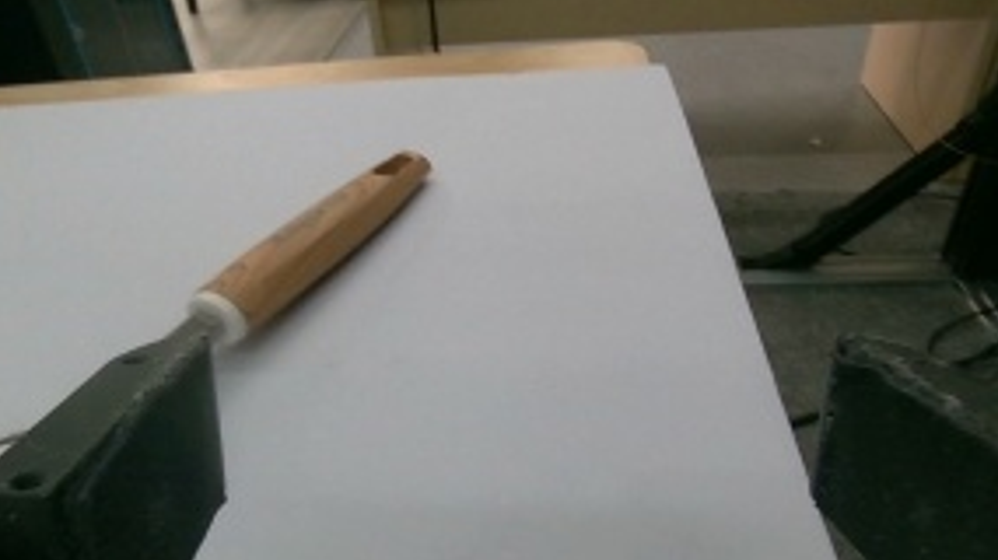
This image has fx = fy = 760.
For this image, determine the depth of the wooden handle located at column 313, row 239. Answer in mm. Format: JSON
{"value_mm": 247}
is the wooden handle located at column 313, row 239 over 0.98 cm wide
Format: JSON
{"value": true}
